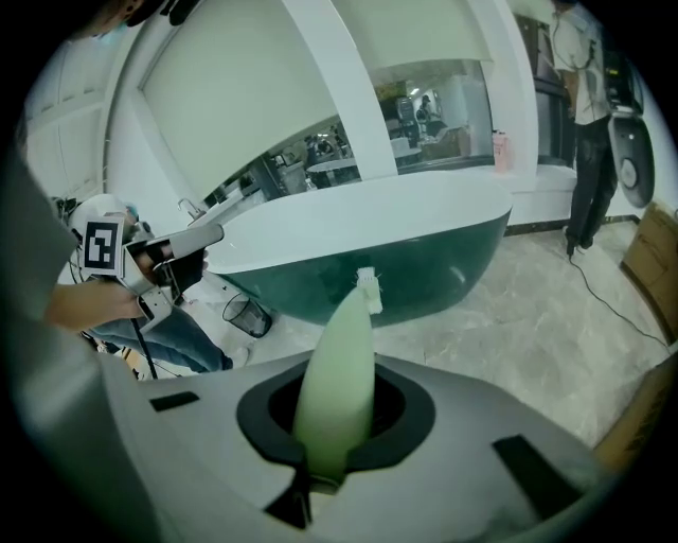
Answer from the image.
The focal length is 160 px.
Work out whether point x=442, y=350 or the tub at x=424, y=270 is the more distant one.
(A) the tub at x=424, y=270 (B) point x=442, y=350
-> B
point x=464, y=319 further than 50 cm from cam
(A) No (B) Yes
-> B
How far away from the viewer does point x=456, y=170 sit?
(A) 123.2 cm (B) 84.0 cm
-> B
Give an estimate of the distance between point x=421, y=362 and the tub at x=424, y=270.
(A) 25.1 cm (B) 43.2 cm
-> B
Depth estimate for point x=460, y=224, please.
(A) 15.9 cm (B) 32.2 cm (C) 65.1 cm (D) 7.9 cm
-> B
